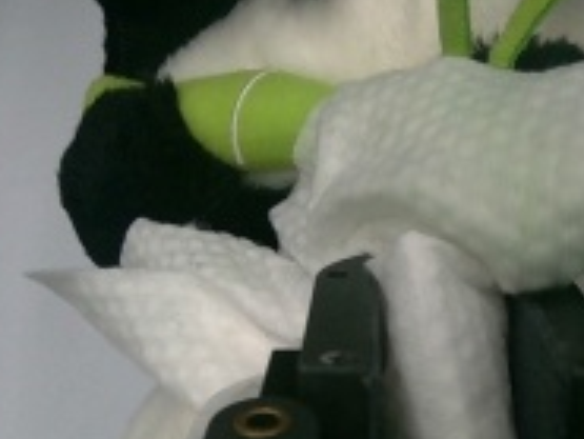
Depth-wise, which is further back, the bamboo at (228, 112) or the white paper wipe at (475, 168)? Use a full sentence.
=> Out of the bamboo at (228, 112) and the white paper wipe at (475, 168), the one further from the camera is the bamboo.
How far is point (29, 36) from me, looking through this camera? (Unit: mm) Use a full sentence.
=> Point (29, 36) has a depth from the camera of 292 millimetres.
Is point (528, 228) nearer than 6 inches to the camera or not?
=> Yes.
